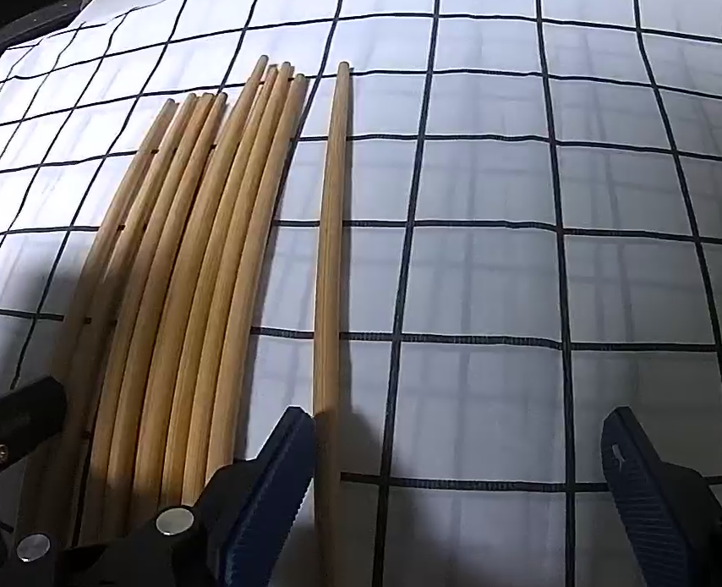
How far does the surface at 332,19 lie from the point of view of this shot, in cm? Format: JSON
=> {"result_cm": 22.0}
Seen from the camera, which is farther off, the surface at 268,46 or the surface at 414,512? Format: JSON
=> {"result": "surface at 268,46"}
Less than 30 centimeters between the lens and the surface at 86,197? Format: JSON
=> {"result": true}
